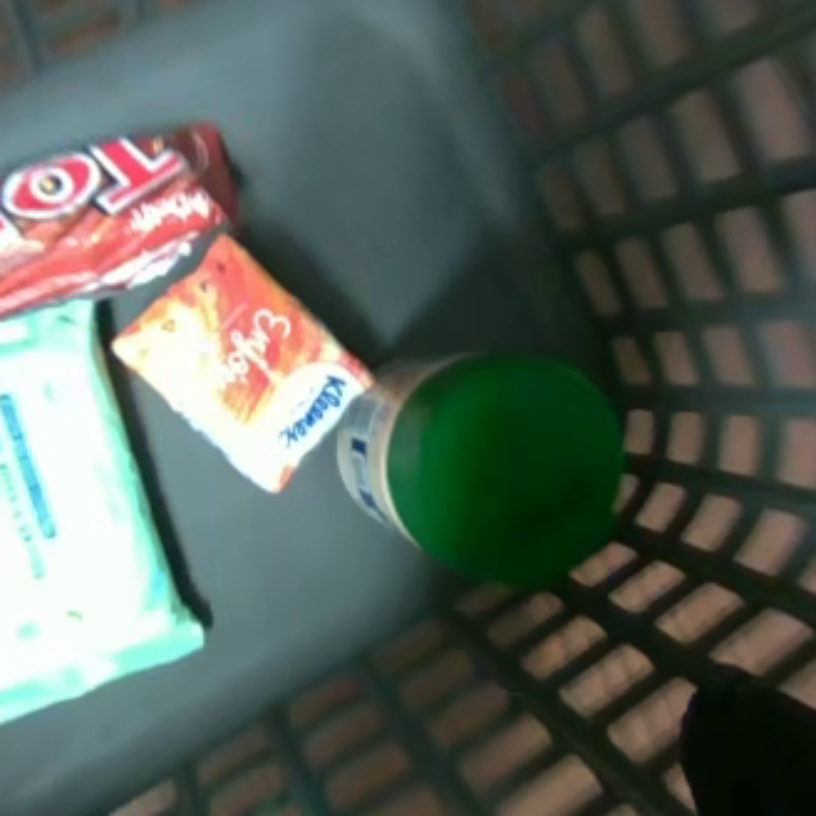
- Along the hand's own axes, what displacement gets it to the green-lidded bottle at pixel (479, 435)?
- Right: 5.2 cm, down: 3.0 cm and forward: 13.0 cm
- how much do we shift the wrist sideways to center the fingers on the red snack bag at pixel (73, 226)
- Left: 6.9 cm
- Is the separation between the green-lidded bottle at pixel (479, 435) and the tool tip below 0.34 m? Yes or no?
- Yes
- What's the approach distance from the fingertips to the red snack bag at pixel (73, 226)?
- Approximately 18.1 cm
